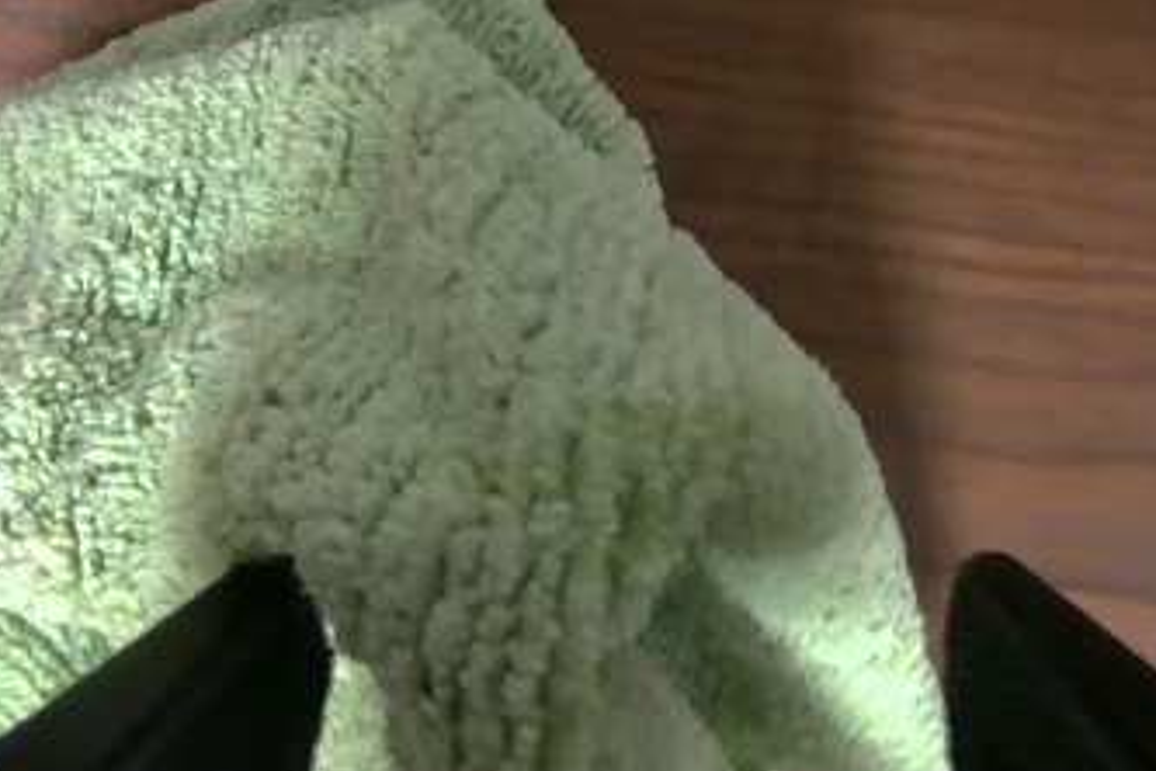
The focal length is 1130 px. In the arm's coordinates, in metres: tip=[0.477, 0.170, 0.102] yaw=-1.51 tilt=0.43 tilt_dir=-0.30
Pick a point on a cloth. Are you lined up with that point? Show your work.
Cloth: pixel (550, 536)
Where the gripper would land: (619, 621)
Error right in the image ≈ -0.006 m
Error up in the image ≈ 0.007 m
Image right, in the arm's axes = (cos(yaw), sin(yaw)) = (cos(-1.51), sin(-1.51)) = (0.061, -0.998)
Image up, in the arm's axes = (-sin(yaw), cos(yaw)) = (0.998, 0.061)
Move = error right * image right + error up * image up = -0.006 * (0.061, -0.998) + 0.007 * (0.998, 0.061) = (0.007, 0.006) m
Goal = tip + move = (0.477, 0.170) + (0.007, 0.006) = (0.484, 0.176) m
Distance to move = sqrt(0.007^2 + 0.006^2) = 0.009 m
Lined up (within 0.02 m)? 0.009 < 0.02, so yes
